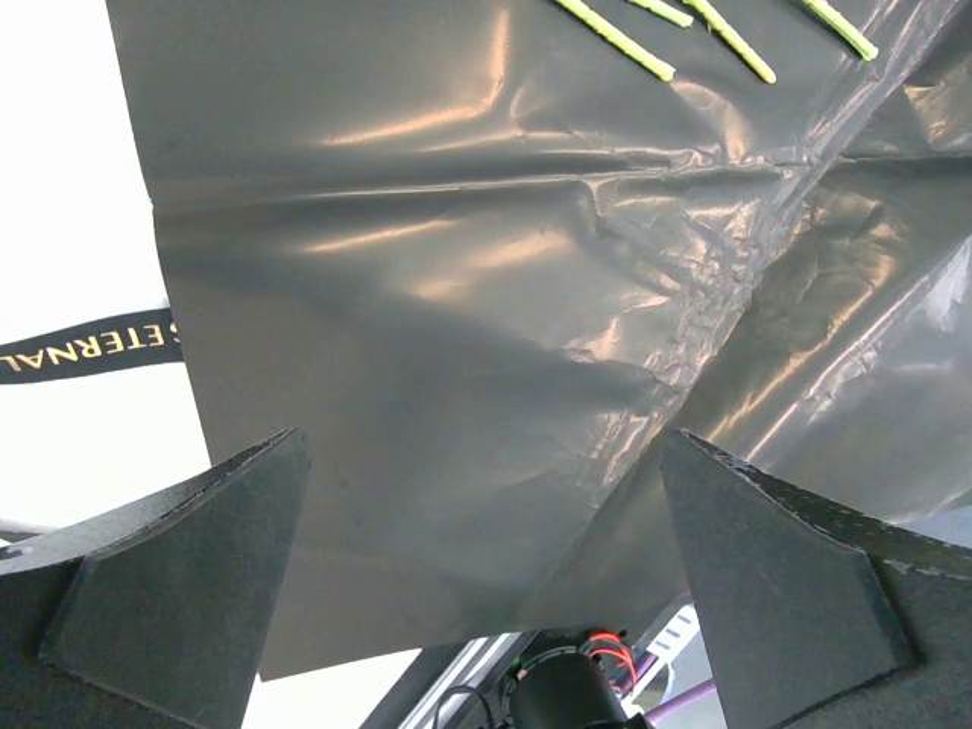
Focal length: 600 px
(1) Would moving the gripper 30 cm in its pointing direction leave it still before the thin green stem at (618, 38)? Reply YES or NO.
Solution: NO.
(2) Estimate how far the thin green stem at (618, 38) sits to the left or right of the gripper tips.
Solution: Right: 5.9 cm.
